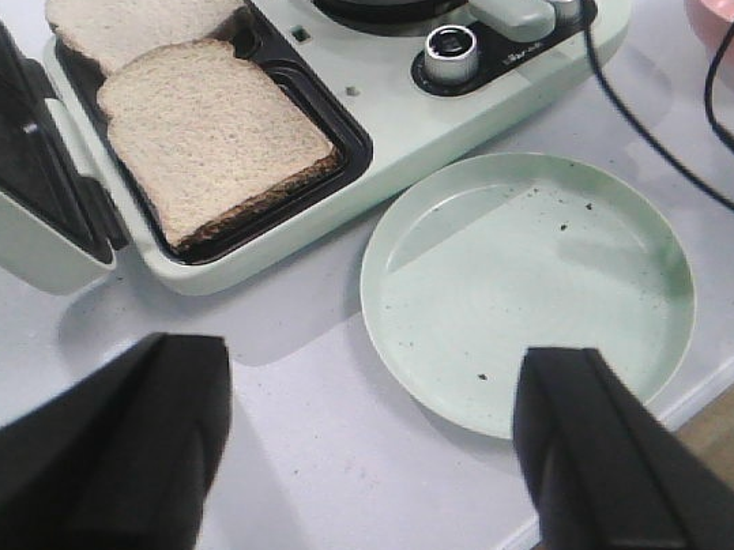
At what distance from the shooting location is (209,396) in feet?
0.33

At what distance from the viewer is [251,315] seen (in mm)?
415

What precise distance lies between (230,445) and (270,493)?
0.04 meters

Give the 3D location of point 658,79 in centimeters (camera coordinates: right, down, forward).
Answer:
(20.7, -13.9, 46.7)

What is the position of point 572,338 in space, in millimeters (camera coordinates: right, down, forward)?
(115, 35, 376)

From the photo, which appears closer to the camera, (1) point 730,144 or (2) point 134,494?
(2) point 134,494

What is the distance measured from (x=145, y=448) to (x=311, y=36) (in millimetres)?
407

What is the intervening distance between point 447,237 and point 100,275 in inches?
7.99

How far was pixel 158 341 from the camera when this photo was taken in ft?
0.36

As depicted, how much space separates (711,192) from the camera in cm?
41.1

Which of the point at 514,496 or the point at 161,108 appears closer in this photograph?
the point at 514,496

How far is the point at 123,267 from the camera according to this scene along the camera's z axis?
17.48 inches

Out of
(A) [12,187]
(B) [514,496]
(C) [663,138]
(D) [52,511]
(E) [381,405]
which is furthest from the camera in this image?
(C) [663,138]

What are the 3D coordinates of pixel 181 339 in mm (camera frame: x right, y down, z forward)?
(-31, 11, 112)

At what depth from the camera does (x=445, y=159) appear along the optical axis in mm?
416

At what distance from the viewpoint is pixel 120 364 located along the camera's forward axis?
100 millimetres

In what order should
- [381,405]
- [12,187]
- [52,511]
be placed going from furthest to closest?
[381,405]
[12,187]
[52,511]

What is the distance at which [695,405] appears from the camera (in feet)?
1.17

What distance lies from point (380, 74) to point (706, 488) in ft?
1.25

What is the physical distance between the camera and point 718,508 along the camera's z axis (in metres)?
0.07

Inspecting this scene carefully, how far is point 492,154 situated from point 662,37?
18.2 cm

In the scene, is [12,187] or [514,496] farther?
[514,496]

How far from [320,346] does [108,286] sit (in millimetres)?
149
